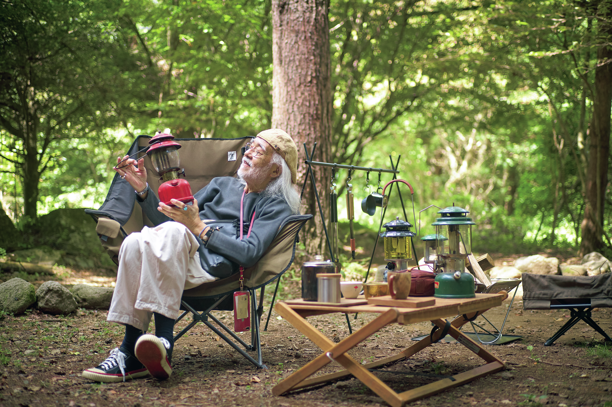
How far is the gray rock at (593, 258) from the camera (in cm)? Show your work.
Edges: (581, 264), (606, 258)
Real size ≈ 28.7 cm
Apparent size = √((606 - 581)² + (264 - 258)²) = 26 px
Focal length ≈ 460 px
Distance from the camera = focal length · real size / apparent size = 460 · 28.7 / 26 = 507.8 cm
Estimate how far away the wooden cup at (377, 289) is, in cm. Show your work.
Edges: (363, 291), (388, 289)
Real size ≈ 10.1 cm
Apparent size = √((388 - 363)² + (291 - 289)²) = 25 px
Distance from the camera = focal length · real size / apparent size = 460 · 10.1 / 25 = 185.8 cm
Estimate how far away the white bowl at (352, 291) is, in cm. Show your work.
Edges: (340, 288), (362, 288)
Real size ≈ 9.1 cm
Apparent size = 362 - 340 = 22 px
Distance from the camera = focal length · real size / apparent size = 460 · 9.1 / 22 = 190.3 cm
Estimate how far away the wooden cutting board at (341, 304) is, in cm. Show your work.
Edges: (285, 302), (367, 302)
Real size ≈ 31.3 cm
Apparent size = 367 - 285 = 82 px
Distance from the camera = focal length · real size / apparent size = 460 · 31.3 / 82 = 175.6 cm
